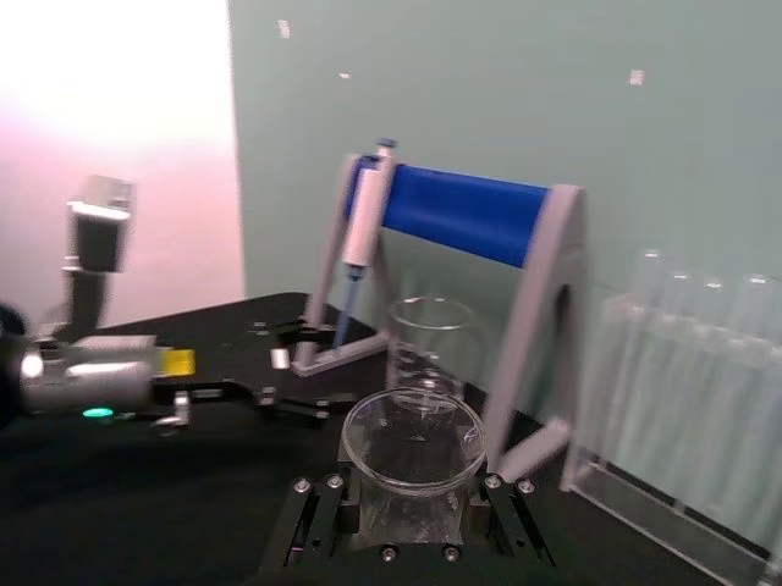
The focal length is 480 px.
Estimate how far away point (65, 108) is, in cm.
81.9
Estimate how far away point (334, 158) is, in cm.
75.7
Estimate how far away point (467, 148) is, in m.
0.552
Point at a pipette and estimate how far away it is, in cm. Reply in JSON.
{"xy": [373, 186], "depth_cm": 50.1}
